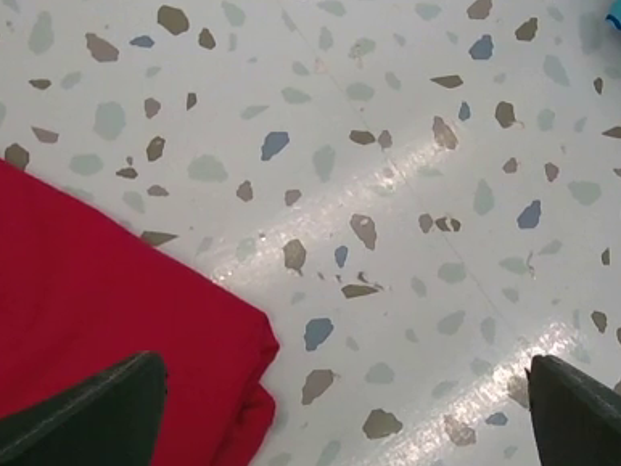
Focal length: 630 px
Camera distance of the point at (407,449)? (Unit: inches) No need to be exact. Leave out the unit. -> 12
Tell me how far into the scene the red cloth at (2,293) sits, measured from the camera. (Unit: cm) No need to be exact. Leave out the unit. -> 30
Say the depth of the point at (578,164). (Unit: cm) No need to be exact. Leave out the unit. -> 35
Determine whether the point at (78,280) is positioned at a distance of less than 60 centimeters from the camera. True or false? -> True.
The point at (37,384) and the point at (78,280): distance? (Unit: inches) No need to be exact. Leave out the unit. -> 2
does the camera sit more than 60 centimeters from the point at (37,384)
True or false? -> False.
